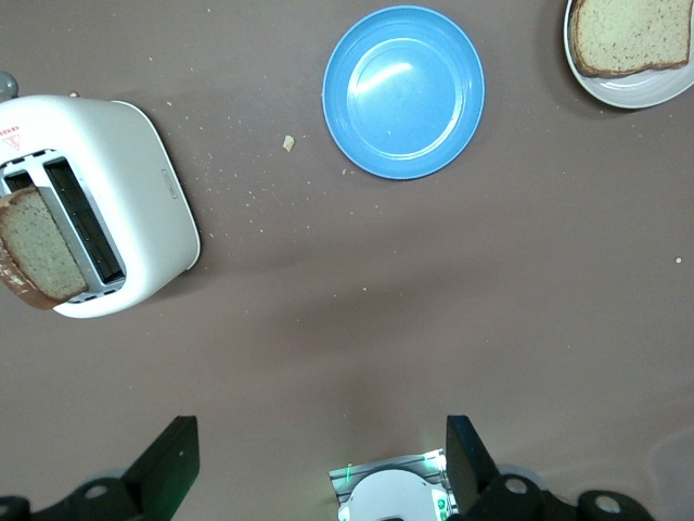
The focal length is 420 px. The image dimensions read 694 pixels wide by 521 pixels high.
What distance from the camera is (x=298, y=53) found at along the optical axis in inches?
20.47

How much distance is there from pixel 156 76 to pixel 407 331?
48.4 cm

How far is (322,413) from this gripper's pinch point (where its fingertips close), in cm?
54.0

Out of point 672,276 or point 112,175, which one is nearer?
point 112,175

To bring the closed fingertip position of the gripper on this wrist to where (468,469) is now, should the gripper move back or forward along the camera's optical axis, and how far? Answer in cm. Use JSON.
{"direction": "back", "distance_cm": 4.6}

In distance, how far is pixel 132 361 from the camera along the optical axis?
643 mm

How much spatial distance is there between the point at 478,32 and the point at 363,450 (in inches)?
25.16

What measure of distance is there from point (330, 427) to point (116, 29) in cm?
63.0

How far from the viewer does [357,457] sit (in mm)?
701

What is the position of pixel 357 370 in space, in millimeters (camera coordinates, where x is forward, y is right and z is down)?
(651, 10, 163)

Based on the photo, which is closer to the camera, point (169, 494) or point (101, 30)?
point (169, 494)

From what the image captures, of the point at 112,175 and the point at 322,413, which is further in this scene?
the point at 322,413

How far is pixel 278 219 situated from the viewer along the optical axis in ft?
1.905

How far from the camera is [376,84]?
1.715 ft

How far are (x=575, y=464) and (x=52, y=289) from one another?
31.38 inches

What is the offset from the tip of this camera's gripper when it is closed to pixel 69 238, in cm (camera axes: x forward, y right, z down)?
(25.9, -27.5, -9.0)

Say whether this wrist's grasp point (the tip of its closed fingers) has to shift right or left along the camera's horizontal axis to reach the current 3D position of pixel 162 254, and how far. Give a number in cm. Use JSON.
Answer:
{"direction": "left", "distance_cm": 19.9}

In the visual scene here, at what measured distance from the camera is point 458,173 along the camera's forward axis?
1.853 feet

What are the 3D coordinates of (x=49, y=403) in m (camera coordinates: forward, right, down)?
(0.663, -0.480, 0.220)

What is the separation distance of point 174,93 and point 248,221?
0.610 ft

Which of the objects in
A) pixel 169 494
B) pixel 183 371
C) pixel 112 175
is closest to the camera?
pixel 169 494

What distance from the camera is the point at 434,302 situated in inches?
24.37

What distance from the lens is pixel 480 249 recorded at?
1.955ft

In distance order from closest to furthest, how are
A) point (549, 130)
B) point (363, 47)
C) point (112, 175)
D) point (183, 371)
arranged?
point (112, 175)
point (363, 47)
point (549, 130)
point (183, 371)

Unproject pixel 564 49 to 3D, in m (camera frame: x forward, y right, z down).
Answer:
(0.523, 0.268, -0.271)

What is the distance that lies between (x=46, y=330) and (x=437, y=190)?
2.008ft

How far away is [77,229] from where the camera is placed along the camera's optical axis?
425 mm
